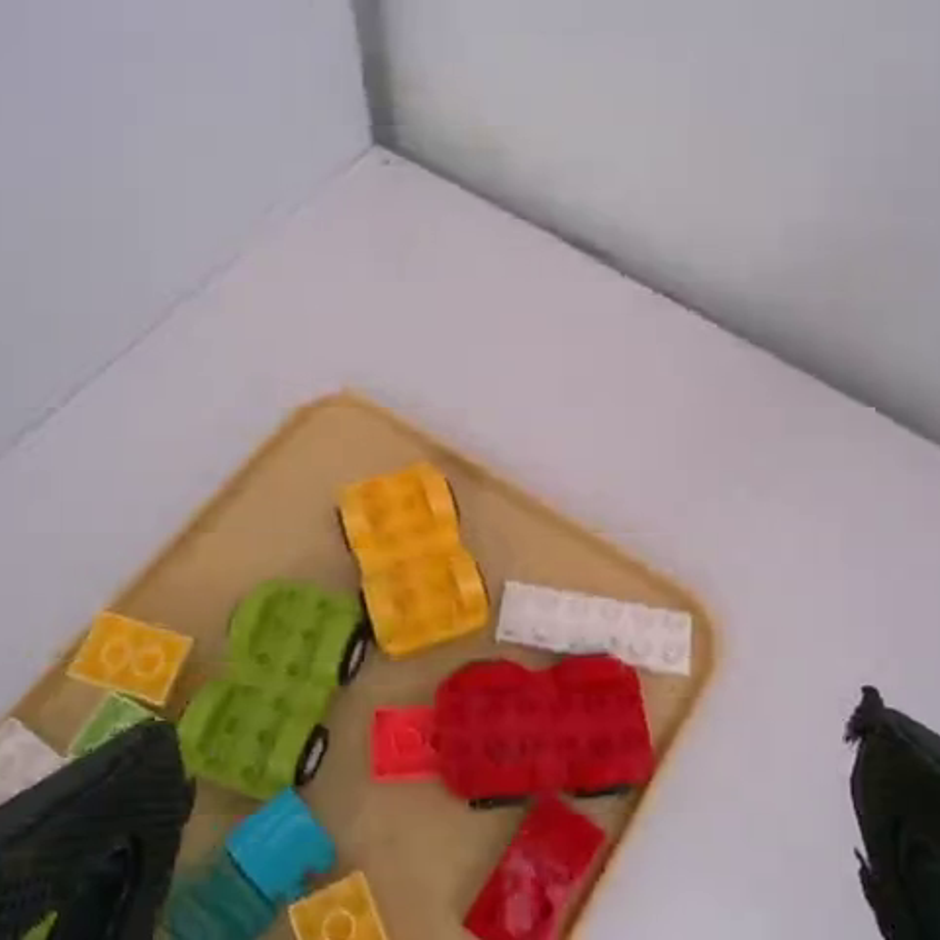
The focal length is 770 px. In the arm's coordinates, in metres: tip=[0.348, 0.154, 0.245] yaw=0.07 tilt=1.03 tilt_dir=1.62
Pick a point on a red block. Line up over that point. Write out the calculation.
Red block: at (535, 868)
Going straight down, the gripper lands at: (494, 900)
Offset right in the image ≈ 0.017 m
Offset up in the image ≈ 0.012 m
Image right, in the arm's axes = (cos(yaw), sin(yaw)) = (cos(0.07), sin(0.07)) = (0.998, 0.070)
Image up, in the arm's axes = (-sin(yaw), cos(yaw)) = (-0.070, 0.998)
Move = offset right * image right + offset up * image up = 0.017 * (0.998, 0.070) + 0.012 * (-0.070, 0.998) = (0.016, 0.013) m
New position = tip + move = (0.348, 0.154) + (0.016, 0.013) = (0.364, 0.167) m
Distance to move = sqrt(0.016^2 + 0.013^2) = 0.021 m
Lined up before the move (within 0.02 m)? 0.021 >= 0.02, so no
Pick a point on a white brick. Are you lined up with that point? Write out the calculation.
White brick: at (596, 627)
Going straight down, the gripper lands at: (494, 900)
Offset right in the image ≈ 0.049 m
Offset up in the image ≈ 0.120 m
Image right, in the arm's axes = (cos(yaw), sin(yaw)) = (cos(0.07), sin(0.07)) = (0.998, 0.070)
Image up, in the arm's axes = (-sin(yaw), cos(yaw)) = (-0.070, 0.998)
Move = offset right * image right + offset up * image up = 0.049 * (0.998, 0.070) + 0.120 * (-0.070, 0.998) = (0.041, 0.123) m
New position = tip + move = (0.348, 0.154) + (0.041, 0.123) = (0.389, 0.277) m
Distance to move = sqrt(0.041^2 + 0.123^2) = 0.130 m
Lined up (within 0.02 m)? 0.130 >= 0.02, so no
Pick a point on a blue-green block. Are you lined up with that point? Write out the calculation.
Blue-green block: at (281, 845)
Going straight down, the gripper lands at: (494, 900)
Offset right in the image ≈ -0.088 m
Offset up in the image ≈ 0.018 m
Image right, in the arm's axes = (cos(yaw), sin(yaw)) = (cos(0.07), sin(0.07)) = (0.998, 0.070)
Image up, in the arm's axes = (-sin(yaw), cos(yaw)) = (-0.070, 0.998)
Move = offset right * image right + offset up * image up = -0.088 * (0.998, 0.070) + 0.018 * (-0.070, 0.998) = (-0.089, 0.012) m
New position = tip + move = (0.348, 0.154) + (-0.089, 0.012) = (0.259, 0.166) m
Distance to move = sqrt((-0.089)^2 + 0.012^2) = 0.090 m
Lined up (within 0.02 m)? 0.090 >= 0.02, so no
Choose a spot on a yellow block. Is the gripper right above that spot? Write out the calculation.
Yellow block: at (128, 655)
Going straight down, the gripper lands at: (494, 900)
Offset right in the image ≈ -0.171 m
Offset up in the image ≈ 0.098 m
Image right, in the arm's axes = (cos(yaw), sin(yaw)) = (cos(0.07), sin(0.07)) = (0.998, 0.070)
Image up, in the arm's axes = (-sin(yaw), cos(yaw)) = (-0.070, 0.998)
Move = offset right * image right + offset up * image up = -0.171 * (0.998, 0.070) + 0.098 * (-0.070, 0.998) = (-0.178, 0.086) m
New position = tip + move = (0.348, 0.154) + (-0.178, 0.086) = (0.170, 0.240) m
Distance to move = sqrt((-0.178)^2 + 0.086^2) = 0.198 m
Lined up (within 0.02 m)? 0.198 >= 0.02, so no
